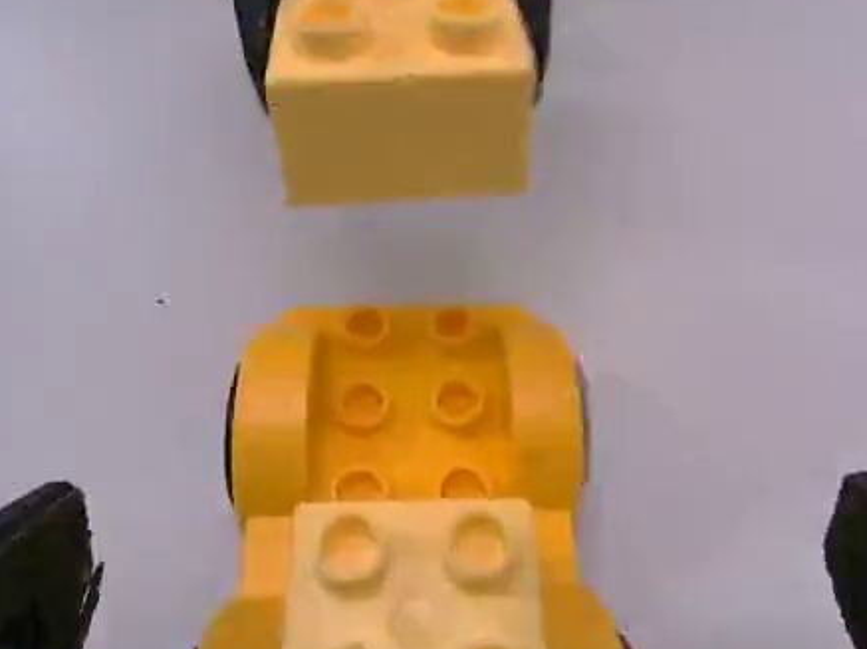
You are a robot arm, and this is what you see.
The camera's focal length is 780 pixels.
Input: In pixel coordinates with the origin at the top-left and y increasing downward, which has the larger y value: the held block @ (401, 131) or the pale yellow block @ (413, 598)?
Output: the pale yellow block
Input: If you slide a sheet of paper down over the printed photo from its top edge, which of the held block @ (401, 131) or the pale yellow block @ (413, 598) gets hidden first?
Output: the held block
